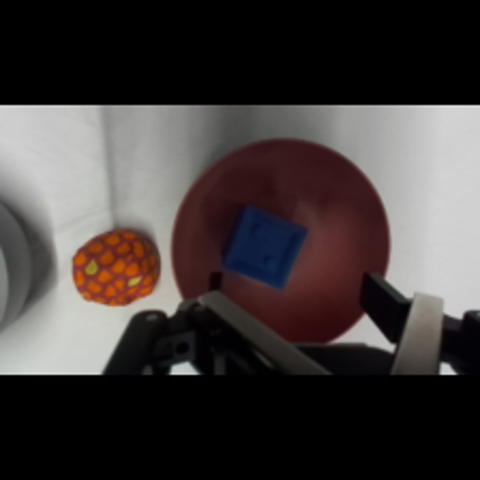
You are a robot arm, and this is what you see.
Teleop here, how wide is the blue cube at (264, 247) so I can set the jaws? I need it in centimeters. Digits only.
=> 5.7
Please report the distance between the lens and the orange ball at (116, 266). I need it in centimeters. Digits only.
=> 20.4
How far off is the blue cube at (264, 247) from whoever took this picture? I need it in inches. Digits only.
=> 8.6
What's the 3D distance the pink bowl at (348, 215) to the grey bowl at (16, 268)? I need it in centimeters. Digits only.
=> 28.0
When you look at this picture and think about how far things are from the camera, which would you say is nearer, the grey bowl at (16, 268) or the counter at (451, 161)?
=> grey bowl
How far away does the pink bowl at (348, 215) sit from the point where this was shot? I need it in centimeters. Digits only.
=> 23.0
